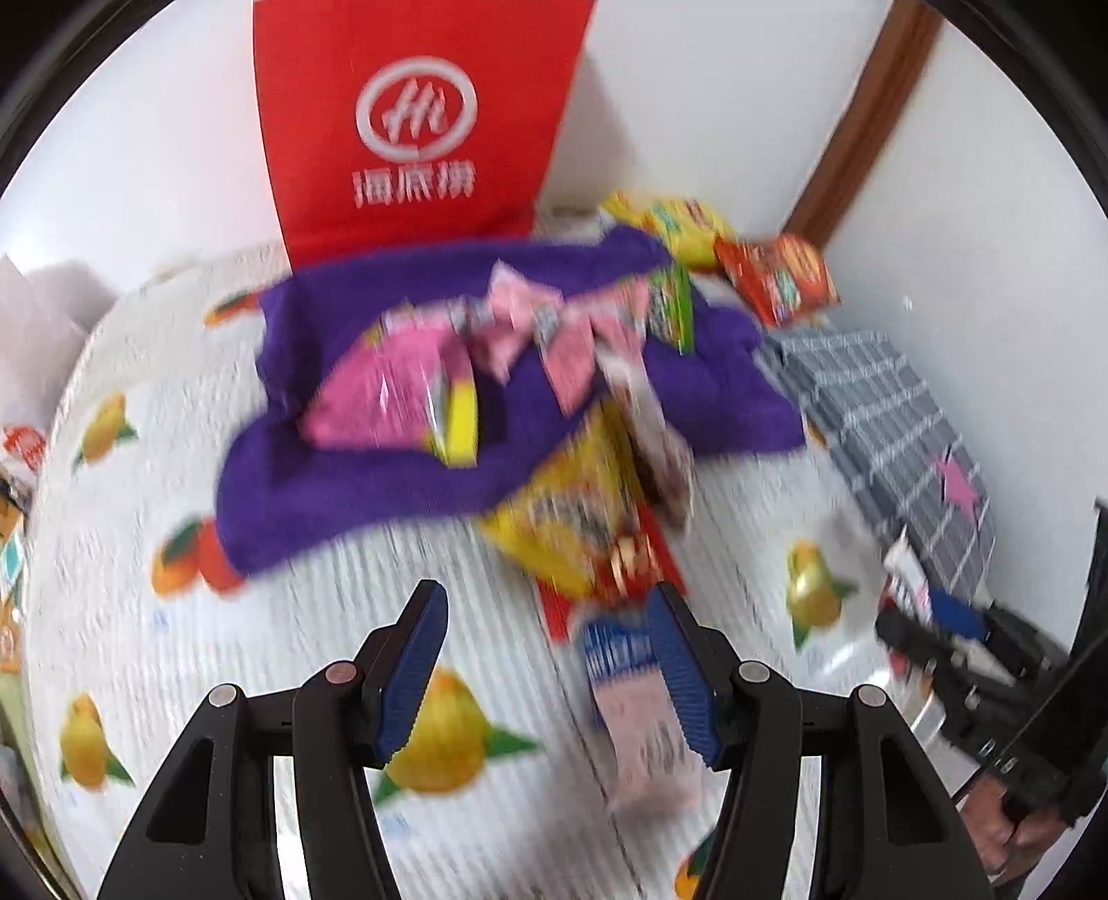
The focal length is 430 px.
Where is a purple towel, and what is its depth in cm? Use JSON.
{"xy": [286, 498], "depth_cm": 17.4}
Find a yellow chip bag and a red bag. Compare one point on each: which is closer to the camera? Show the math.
Yellow chip bag: at (559, 526), depth ≈ 18.3 cm
Red bag: at (444, 132), depth ≈ 22.4 cm
Compare the depths: 18.3 < 22.4
Closer: yellow chip bag
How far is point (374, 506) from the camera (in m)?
0.19
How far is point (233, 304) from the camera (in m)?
0.28
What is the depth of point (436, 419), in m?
0.20
